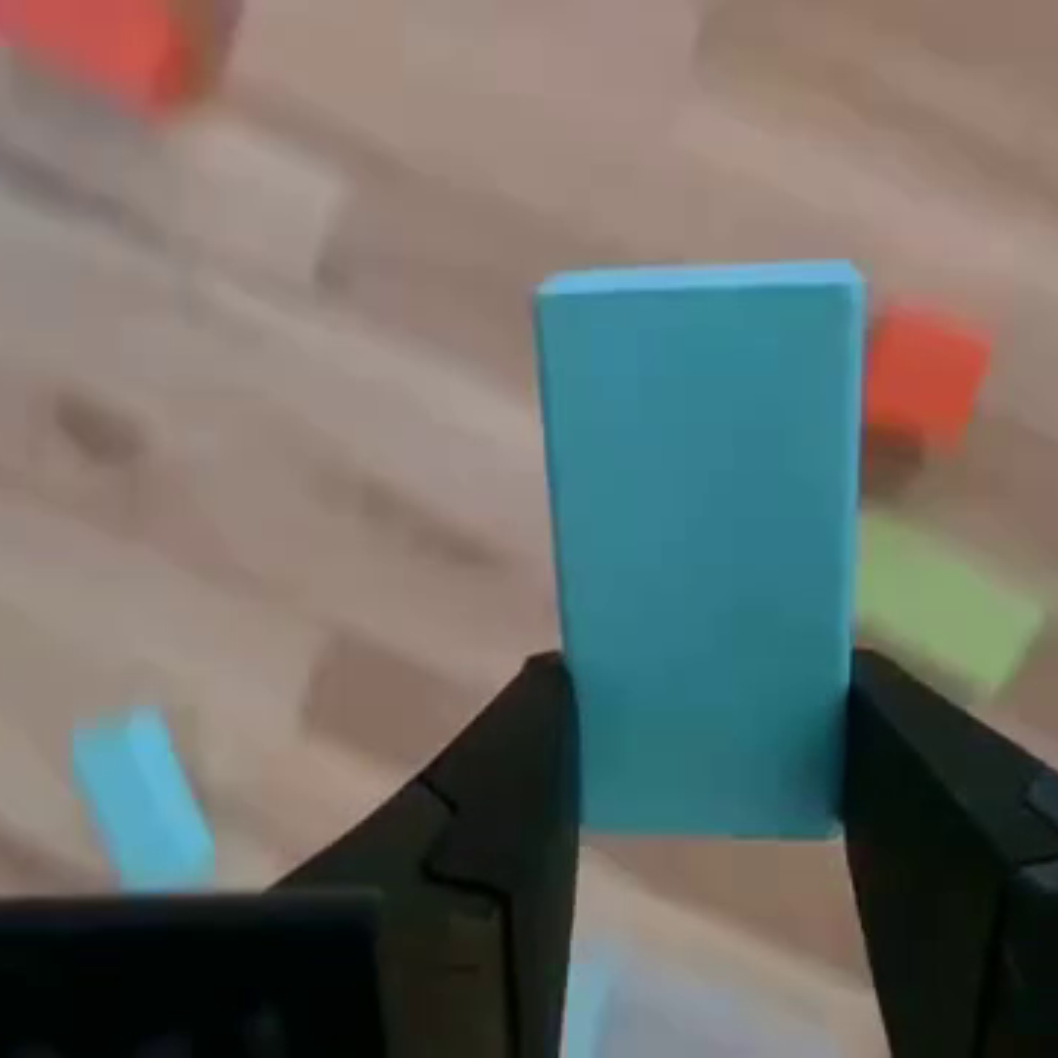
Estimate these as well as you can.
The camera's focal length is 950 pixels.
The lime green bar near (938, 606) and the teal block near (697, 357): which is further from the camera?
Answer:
The lime green bar.
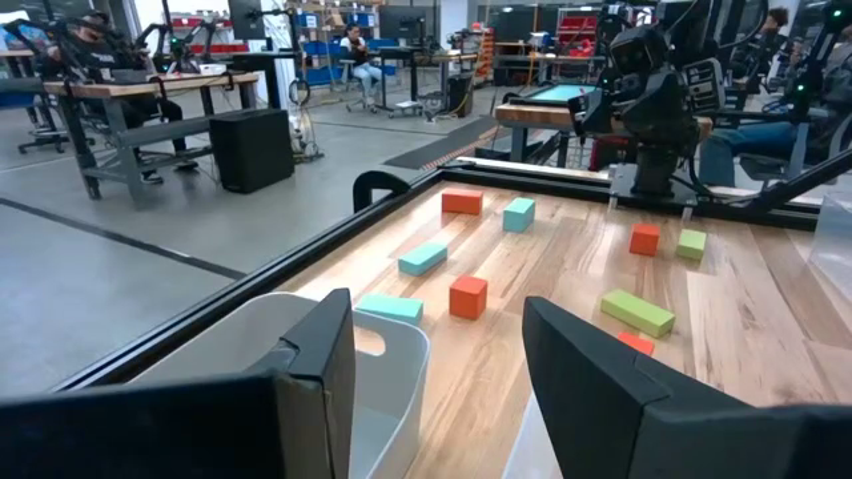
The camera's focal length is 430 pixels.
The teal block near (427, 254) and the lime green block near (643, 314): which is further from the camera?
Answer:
The teal block.
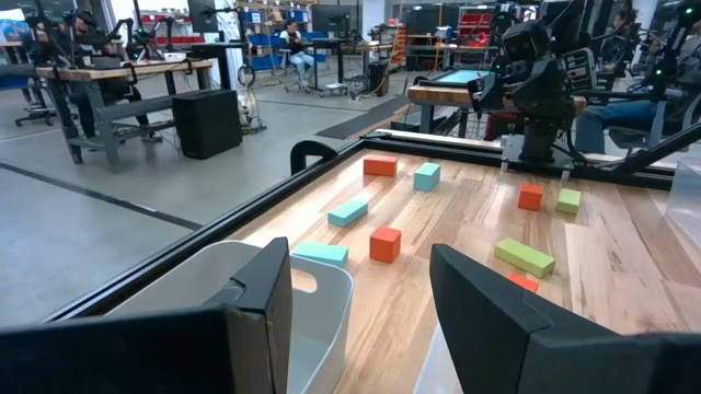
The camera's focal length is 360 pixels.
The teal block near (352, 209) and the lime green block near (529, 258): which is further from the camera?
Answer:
The teal block.
